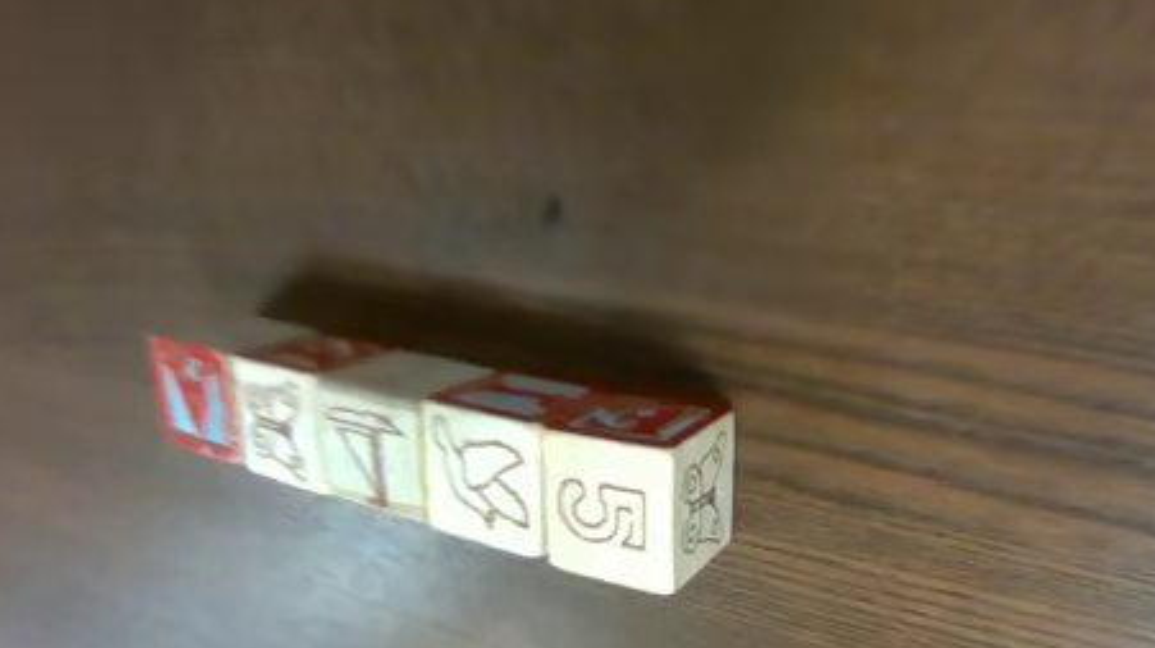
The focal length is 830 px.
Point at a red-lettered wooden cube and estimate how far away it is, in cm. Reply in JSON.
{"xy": [638, 452], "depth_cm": 15.4}
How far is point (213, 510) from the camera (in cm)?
27.5
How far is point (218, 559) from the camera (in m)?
0.281
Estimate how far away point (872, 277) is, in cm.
15.5
